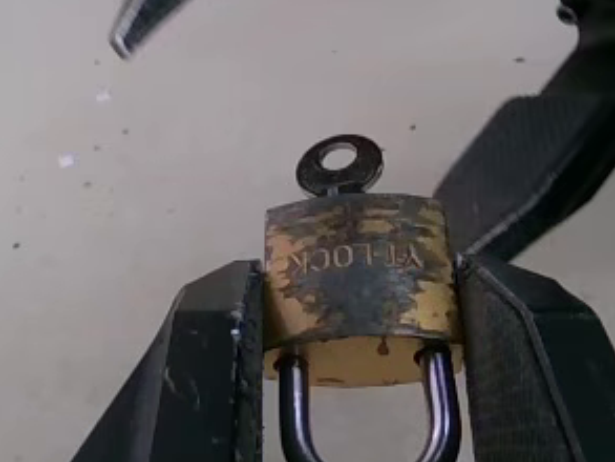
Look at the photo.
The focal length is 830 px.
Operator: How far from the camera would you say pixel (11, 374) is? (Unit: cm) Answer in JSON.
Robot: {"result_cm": 19.9}
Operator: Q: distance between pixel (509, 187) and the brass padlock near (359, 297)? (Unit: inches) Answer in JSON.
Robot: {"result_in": 1.6}
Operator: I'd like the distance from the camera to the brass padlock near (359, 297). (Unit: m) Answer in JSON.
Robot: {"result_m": 0.093}
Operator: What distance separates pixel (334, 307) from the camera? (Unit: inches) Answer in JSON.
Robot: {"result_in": 3.7}
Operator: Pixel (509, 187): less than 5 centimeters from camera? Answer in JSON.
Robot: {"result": false}
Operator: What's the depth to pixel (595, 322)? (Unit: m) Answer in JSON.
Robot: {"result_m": 0.076}
